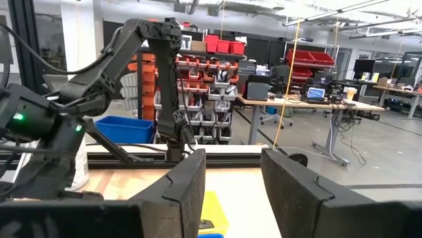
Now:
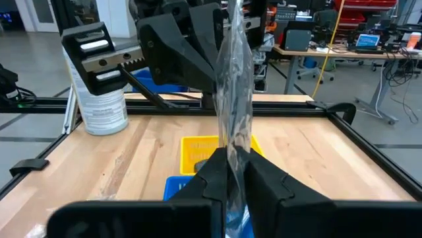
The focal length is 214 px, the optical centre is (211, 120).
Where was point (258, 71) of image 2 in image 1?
[224, 119]
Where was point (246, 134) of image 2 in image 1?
moved
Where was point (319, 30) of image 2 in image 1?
[276, 83]
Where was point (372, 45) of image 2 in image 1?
[319, 97]
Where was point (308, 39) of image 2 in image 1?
[267, 91]
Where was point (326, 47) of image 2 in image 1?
[283, 97]
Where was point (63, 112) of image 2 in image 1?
[16, 168]
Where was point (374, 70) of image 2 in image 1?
[325, 116]
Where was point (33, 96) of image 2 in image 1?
out of view
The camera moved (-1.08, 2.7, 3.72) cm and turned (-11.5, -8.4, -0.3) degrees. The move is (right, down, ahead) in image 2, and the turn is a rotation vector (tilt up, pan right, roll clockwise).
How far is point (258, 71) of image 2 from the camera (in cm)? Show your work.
In image 1: (224, 119)
Lens distortion: small
Without the rotation = (224, 119) rotated by (11.5, 8.4, 0.3) degrees = (257, 75)
Shift in y = 75 - 71 = 4 px, too small to triangulate
Depth by eye ~ 224.1 cm
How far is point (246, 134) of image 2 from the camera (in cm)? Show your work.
In image 1: it moved, so can't triangulate
Depth by eye ~ 8.7 cm
